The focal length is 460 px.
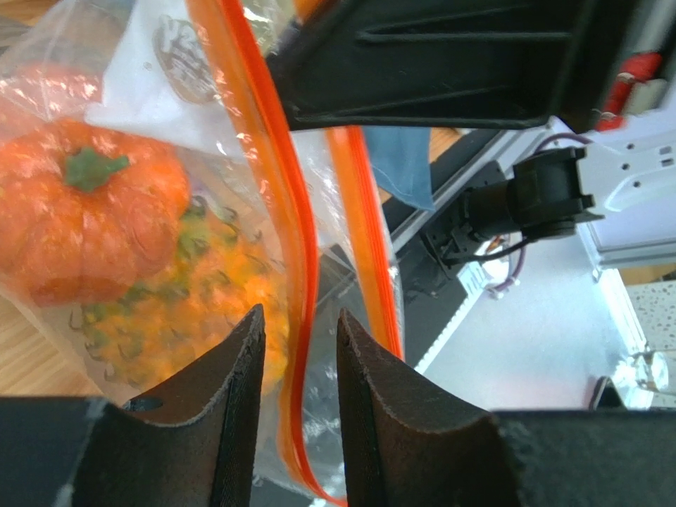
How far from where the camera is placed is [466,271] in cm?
56.0

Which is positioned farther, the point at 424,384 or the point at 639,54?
the point at 639,54

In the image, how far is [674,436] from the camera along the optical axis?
0.111 feet

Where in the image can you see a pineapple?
[184,311]

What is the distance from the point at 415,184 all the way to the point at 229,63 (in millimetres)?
322

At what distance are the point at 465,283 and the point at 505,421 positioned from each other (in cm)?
54.0

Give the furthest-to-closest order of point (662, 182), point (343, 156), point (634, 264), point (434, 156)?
1. point (634, 264)
2. point (434, 156)
3. point (662, 182)
4. point (343, 156)

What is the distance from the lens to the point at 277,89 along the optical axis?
0.12 meters

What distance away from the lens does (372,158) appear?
40.5cm

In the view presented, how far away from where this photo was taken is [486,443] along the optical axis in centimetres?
3.7

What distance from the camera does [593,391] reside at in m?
0.73

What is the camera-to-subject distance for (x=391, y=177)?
1.356 ft

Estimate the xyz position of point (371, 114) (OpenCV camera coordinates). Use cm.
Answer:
(0.9, -3.8, 12.7)

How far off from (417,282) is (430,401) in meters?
0.43

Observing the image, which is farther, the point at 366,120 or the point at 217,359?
the point at 366,120

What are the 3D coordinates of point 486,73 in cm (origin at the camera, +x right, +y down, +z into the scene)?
(4.0, -4.8, 12.6)

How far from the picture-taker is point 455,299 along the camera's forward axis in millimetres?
538

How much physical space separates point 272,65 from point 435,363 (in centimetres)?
43.5
